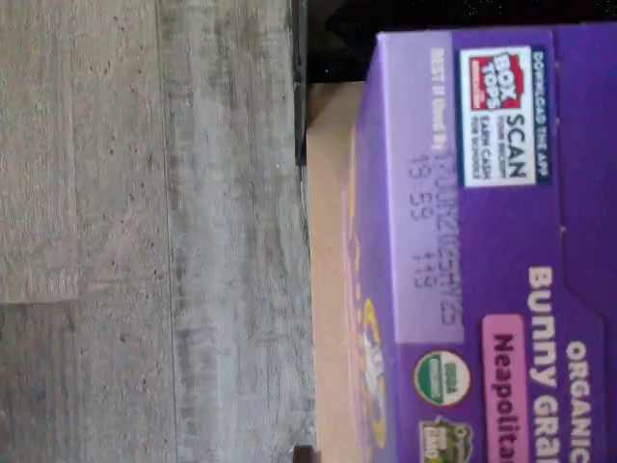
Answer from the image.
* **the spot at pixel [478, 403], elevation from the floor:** 27 centimetres
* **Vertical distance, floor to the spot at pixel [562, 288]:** 28 centimetres
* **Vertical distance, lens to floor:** 38 centimetres
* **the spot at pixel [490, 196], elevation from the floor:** 28 centimetres
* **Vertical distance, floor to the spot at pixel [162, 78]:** 0 centimetres
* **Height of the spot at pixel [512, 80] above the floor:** 28 centimetres
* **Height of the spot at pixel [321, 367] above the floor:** 7 centimetres
